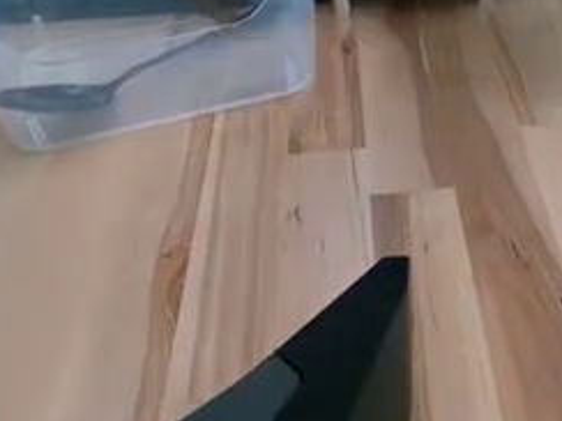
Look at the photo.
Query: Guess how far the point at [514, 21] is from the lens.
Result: 50 centimetres
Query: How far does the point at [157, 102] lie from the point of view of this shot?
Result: 45 centimetres
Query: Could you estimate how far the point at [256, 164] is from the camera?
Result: 42 centimetres
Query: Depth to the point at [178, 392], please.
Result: 32 centimetres
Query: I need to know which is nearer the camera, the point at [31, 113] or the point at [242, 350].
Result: The point at [242, 350]
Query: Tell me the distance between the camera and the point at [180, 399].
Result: 31 centimetres
